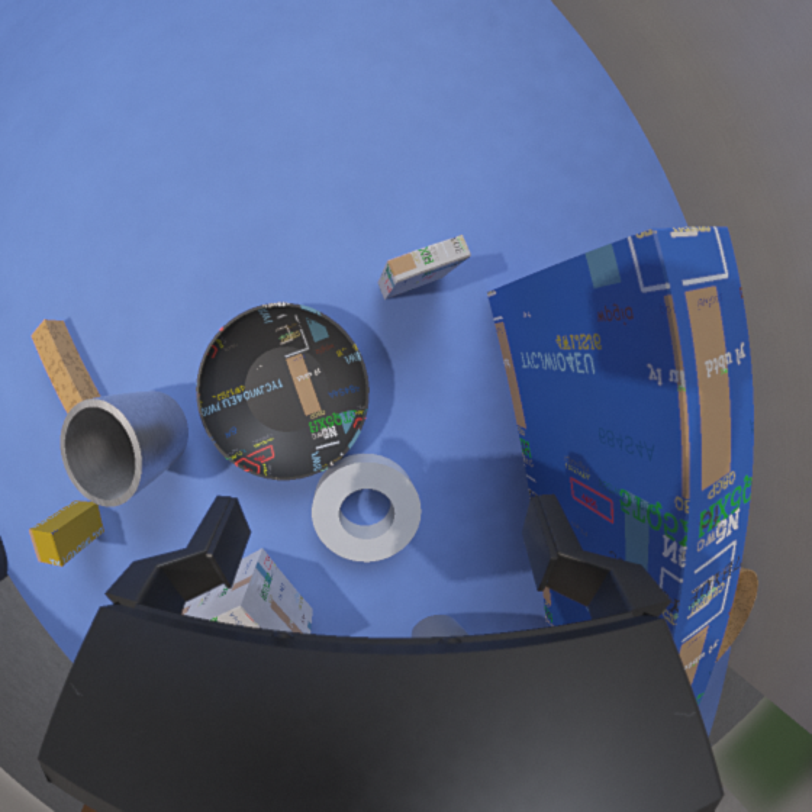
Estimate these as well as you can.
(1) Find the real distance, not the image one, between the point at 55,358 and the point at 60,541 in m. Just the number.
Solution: 0.111
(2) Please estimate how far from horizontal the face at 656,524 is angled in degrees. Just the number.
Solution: 90
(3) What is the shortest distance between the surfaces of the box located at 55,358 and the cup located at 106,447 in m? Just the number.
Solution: 0.011
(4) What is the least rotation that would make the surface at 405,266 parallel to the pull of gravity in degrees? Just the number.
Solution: 90
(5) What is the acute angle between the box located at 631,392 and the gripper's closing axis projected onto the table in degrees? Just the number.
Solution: 76
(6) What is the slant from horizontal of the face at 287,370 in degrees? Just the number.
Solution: 0
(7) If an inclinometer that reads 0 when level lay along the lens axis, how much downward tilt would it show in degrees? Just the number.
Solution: 79
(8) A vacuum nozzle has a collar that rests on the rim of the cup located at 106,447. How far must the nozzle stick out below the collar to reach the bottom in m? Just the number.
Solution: 0.061
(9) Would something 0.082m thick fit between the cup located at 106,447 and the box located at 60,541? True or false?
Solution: False
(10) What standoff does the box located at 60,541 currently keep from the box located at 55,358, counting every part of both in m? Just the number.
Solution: 0.054
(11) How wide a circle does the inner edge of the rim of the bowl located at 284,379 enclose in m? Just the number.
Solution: 0.090
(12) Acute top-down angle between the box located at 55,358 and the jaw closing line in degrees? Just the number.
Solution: 58
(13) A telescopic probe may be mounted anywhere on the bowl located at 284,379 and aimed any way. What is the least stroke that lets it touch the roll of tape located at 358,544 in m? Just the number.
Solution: 0.006
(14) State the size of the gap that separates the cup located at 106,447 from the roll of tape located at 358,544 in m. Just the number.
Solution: 0.084
